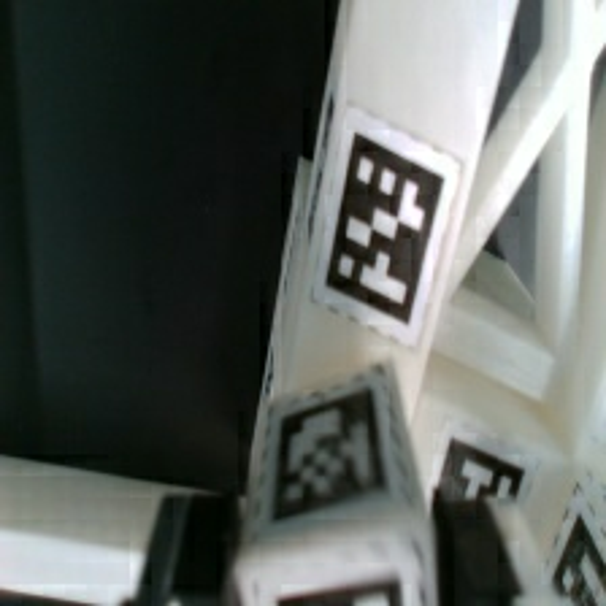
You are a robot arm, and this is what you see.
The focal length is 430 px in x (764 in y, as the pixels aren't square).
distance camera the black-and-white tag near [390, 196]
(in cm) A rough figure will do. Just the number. 9
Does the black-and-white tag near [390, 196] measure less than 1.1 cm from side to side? No.
